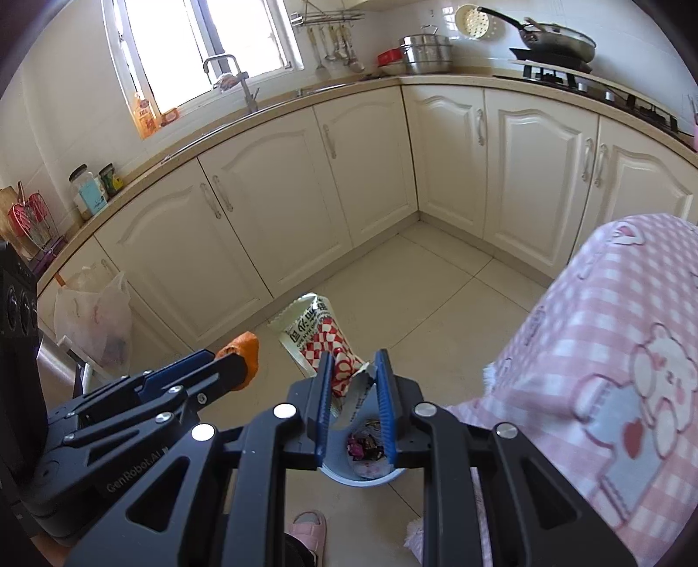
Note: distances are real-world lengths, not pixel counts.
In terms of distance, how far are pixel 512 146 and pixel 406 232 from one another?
0.717m

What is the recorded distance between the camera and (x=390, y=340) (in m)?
0.935

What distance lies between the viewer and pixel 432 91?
781 millimetres

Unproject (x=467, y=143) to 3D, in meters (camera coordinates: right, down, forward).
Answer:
(0.433, -0.554, 0.829)

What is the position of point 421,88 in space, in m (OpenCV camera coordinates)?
(0.271, -0.796, 0.806)

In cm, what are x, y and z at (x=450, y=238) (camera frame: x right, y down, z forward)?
(47.6, -25.8, 122.6)

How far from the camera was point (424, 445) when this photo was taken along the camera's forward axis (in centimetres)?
6.7

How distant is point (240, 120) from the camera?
670 mm

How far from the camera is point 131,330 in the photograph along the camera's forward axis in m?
0.754

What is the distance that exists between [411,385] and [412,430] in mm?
23

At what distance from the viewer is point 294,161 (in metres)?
0.830

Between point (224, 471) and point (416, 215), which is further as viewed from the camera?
point (416, 215)

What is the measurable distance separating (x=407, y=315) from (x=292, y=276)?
1.592 ft

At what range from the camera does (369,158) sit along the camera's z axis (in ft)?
3.256

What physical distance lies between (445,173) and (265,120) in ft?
2.461

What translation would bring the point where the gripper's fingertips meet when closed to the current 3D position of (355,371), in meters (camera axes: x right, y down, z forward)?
(0.001, 0.000, -0.007)

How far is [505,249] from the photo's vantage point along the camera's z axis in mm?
984

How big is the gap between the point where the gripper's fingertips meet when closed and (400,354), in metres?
0.795

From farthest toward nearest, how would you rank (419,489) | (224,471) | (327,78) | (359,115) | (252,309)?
(327,78), (252,309), (359,115), (419,489), (224,471)

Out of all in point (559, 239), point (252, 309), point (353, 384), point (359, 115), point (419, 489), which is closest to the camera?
point (353, 384)

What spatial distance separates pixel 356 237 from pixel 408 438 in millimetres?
1148

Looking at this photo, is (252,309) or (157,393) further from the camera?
(252,309)

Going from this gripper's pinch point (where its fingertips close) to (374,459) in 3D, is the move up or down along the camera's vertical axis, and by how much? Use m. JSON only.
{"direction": "down", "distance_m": 0.411}

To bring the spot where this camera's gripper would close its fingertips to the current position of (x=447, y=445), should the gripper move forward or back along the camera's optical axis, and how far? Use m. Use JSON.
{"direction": "back", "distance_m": 0.068}

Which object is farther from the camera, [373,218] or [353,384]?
[373,218]

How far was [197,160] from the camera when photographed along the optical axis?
0.639 meters

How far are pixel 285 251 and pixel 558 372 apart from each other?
990 mm
